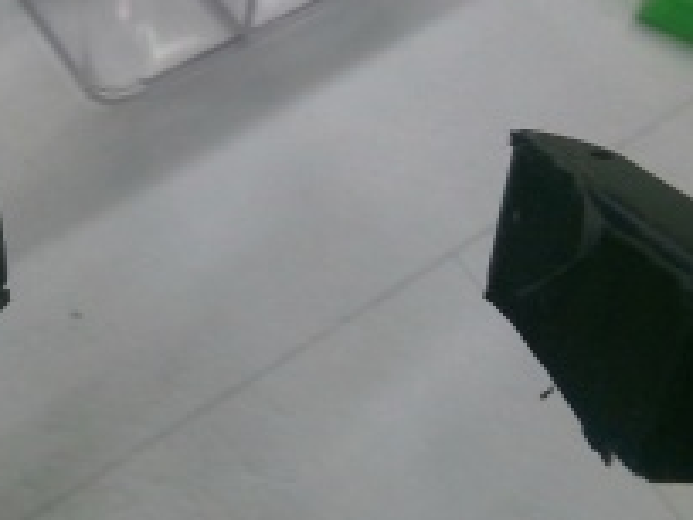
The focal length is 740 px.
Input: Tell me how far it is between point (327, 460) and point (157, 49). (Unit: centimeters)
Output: 10.8 centimeters
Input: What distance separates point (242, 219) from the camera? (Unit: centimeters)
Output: 16.5 centimeters
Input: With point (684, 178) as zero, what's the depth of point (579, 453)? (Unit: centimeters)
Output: -4.0 centimeters
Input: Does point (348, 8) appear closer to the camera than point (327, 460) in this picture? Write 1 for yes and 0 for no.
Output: 0
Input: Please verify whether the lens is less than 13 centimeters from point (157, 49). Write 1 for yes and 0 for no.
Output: 0
